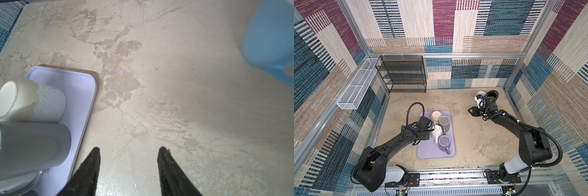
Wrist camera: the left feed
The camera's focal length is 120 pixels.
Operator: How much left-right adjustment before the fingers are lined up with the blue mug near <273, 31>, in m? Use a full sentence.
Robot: The side offset from the fingertips to the blue mug near <273, 31> works out to 0.145 metres right.
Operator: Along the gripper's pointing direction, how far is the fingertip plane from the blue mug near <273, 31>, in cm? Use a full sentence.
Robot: Measured along the approach axis, the fingertips are short of the blue mug near <273, 31> by 6.8 centimetres.
